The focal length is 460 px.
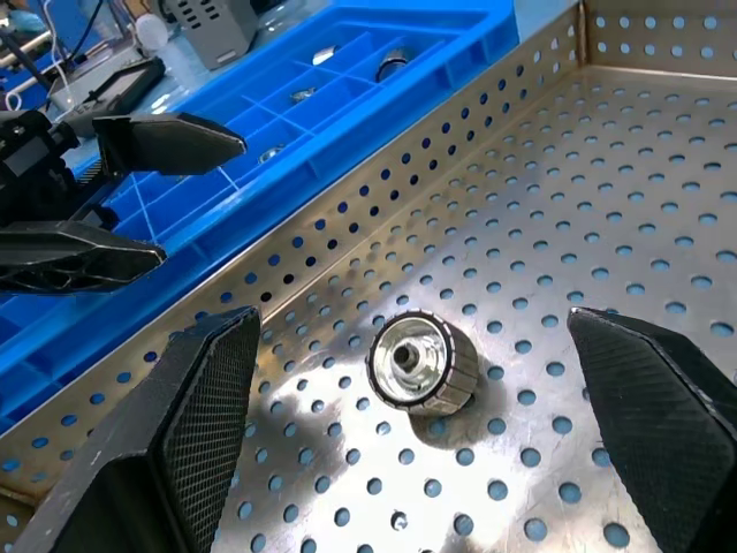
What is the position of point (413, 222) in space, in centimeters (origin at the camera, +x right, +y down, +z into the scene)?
(2.7, -3.1, 24.3)

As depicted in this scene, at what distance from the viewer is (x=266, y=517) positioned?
164 millimetres

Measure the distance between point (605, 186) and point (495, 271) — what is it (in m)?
0.070

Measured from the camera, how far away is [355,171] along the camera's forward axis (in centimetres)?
22.4

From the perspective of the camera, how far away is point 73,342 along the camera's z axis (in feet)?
0.659

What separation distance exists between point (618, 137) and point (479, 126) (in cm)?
7.2

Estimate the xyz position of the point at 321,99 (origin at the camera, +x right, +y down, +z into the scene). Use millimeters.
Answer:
(-29, -128, 317)

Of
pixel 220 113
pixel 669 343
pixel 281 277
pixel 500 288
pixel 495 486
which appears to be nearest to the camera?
pixel 669 343

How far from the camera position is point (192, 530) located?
63mm

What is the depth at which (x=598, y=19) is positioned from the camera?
0.841 ft

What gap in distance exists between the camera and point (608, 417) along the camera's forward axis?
8.6 cm

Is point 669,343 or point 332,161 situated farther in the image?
point 332,161

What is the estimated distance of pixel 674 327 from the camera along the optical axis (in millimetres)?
155

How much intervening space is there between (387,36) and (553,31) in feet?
0.454

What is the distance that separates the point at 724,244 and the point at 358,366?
0.492ft

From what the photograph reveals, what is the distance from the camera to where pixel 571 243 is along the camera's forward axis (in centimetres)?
19.6

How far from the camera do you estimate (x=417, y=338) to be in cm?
16.0

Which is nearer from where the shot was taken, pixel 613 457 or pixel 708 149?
pixel 613 457

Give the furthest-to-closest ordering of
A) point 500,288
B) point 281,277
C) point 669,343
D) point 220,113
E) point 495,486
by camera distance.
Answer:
point 220,113 → point 281,277 → point 500,288 → point 495,486 → point 669,343

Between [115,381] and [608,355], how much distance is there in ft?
0.661

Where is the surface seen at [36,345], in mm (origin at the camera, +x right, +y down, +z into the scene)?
(-141, 28, 192)

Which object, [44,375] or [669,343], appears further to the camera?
[44,375]
